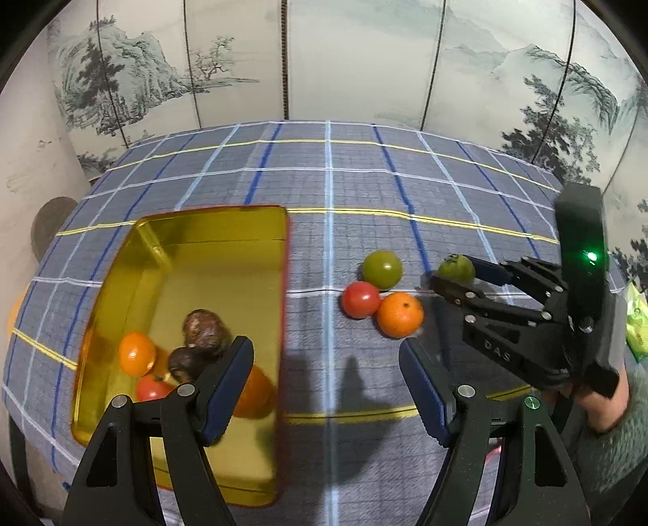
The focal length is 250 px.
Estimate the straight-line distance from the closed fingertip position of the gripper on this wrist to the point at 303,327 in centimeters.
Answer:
7.6

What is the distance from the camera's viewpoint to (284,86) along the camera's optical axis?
656 millimetres

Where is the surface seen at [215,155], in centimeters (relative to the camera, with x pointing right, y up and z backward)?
(-19.8, 21.6, -38.7)

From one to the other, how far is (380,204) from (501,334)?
0.224 meters

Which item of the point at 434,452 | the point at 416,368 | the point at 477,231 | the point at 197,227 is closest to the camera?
the point at 416,368

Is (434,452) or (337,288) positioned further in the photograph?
(337,288)

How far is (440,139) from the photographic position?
0.475 meters

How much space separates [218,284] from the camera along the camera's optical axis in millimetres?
225

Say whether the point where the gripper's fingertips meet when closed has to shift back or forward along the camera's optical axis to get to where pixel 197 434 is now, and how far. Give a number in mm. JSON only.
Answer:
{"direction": "back", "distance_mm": 74}

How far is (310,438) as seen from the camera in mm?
151

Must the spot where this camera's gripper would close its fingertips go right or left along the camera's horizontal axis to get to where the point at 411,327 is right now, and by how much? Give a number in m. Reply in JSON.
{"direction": "right", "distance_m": 0.068}

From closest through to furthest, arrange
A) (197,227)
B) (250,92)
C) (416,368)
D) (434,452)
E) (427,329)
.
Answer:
(416,368), (434,452), (427,329), (197,227), (250,92)

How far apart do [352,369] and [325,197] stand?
0.214 m

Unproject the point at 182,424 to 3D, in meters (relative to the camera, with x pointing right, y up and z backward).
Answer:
(-0.042, -0.045, -0.055)

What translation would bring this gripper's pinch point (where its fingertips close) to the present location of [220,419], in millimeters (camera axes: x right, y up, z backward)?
(-36, -15, 61)

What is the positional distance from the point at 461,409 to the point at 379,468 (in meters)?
0.119

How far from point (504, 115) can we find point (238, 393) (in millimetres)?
1057

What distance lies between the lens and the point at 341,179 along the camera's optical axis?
1.098 ft

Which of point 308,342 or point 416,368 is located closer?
point 416,368

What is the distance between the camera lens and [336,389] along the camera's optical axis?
0.569ft

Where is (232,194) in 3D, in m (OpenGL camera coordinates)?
(-0.125, 0.107, -0.311)

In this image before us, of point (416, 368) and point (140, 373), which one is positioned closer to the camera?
point (416, 368)

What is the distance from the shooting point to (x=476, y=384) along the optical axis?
17.2 cm

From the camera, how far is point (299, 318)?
0.209m

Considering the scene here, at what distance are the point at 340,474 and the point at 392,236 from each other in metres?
0.238

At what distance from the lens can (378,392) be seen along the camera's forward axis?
172mm

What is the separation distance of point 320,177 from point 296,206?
7.7 centimetres
